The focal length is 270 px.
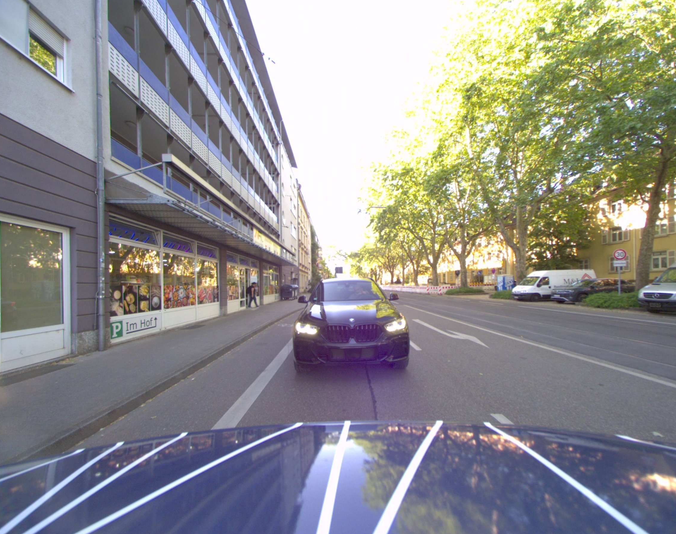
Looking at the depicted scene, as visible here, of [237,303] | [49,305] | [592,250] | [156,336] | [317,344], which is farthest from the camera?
[592,250]

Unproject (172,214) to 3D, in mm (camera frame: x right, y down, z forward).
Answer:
(-3785, -1173, 6514)

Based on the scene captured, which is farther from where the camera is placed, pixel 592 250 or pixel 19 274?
pixel 592 250

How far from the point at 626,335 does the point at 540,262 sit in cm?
2632

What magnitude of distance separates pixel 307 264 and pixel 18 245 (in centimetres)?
4341

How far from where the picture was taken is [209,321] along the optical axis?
1099cm

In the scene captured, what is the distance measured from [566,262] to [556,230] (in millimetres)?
3829

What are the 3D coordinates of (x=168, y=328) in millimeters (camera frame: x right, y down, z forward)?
(-5106, 1896, 8335)

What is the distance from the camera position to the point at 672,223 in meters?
21.8

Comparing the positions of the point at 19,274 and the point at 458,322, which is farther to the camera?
the point at 458,322

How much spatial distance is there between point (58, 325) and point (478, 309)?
16479 mm

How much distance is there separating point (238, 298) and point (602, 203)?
36.3 meters

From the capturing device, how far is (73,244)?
5406 mm

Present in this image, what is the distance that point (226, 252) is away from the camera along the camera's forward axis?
1276cm

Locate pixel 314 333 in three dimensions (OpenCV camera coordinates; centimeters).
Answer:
(-34, 101, 405)

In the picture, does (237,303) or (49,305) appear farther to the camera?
(237,303)

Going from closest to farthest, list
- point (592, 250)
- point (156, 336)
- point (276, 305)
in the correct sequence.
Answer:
1. point (156, 336)
2. point (276, 305)
3. point (592, 250)

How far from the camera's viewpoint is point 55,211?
16.8 ft

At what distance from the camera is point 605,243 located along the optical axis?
89.6ft

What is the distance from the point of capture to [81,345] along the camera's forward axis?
17.7 feet

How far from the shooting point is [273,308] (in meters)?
17.5

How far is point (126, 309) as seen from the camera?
677cm

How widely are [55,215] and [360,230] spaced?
2735 inches
